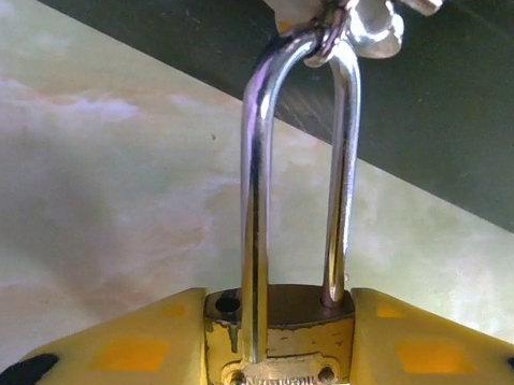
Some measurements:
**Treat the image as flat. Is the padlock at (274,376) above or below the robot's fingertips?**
below

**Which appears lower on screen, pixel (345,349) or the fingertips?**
pixel (345,349)

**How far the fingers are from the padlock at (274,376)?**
about 0.9 inches

